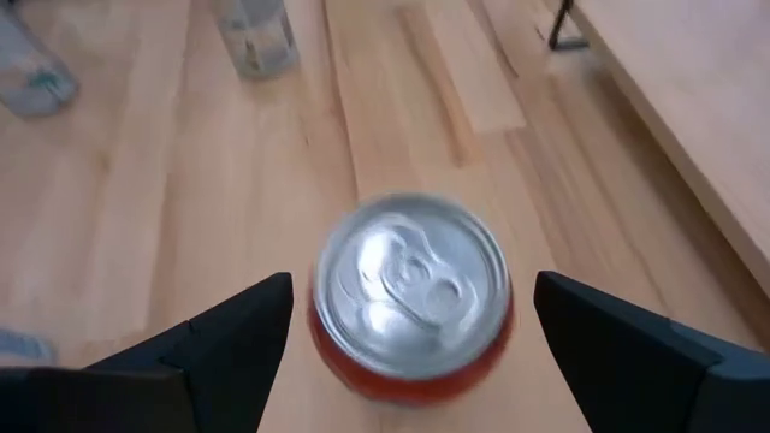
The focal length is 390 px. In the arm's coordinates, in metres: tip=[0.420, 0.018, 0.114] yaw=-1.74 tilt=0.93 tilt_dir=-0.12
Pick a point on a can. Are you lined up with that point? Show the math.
Can: at (410, 312)
Going straight down, the gripper lands at: (420, 284)
Offset right in the image ≈ -0.003 m
Offset up in the image ≈ -0.009 m
Image right, in the arm's axes = (cos(yaw), sin(yaw)) = (cos(-1.74), sin(-1.74)) = (-0.168, -0.986)
Image up, in the arm's axes = (-sin(yaw), cos(yaw)) = (0.986, -0.168)
Move = offset right * image right + offset up * image up = -0.003 * (-0.168, -0.986) + (-0.009) * (0.986, -0.168) = (-0.008, 0.004) m
New position = tip + move = (0.420, 0.018) + (-0.008, 0.004) = (0.412, 0.022) m
Length of the move = sqrt((-0.008)^2 + 0.004^2) = 0.009 m
Lined up (within 0.02 m)? 0.009 < 0.02, so yes
